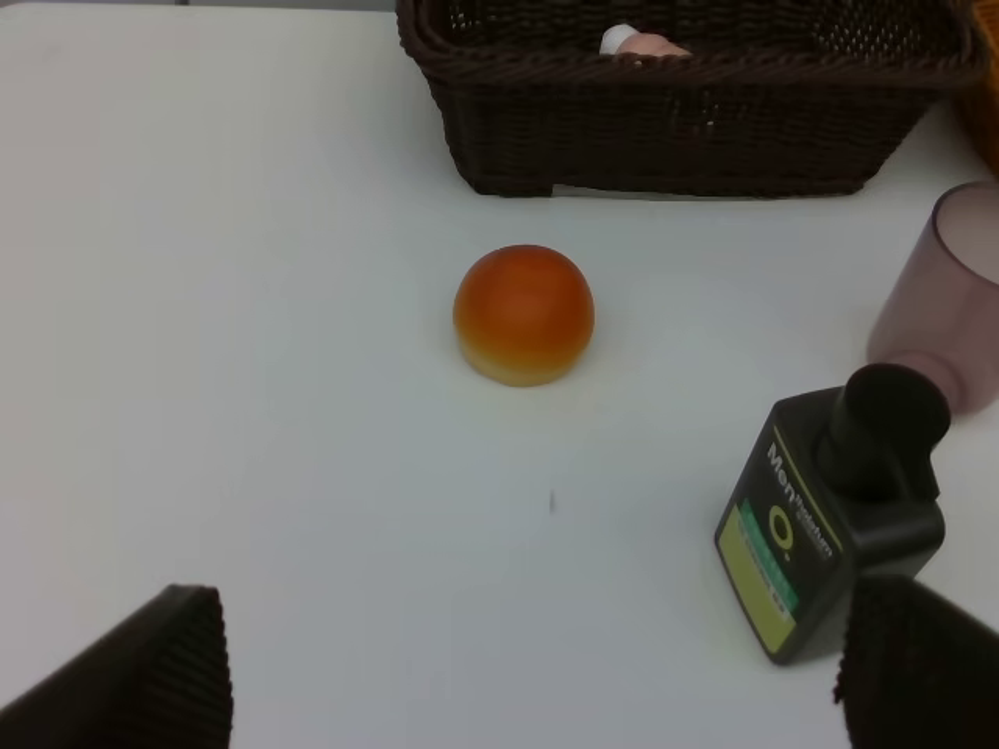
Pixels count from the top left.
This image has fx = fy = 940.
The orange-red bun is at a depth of 421 mm.
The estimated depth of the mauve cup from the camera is 392 mm.
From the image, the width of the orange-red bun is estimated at 65 mm.
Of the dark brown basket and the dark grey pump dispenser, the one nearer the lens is the dark grey pump dispenser.
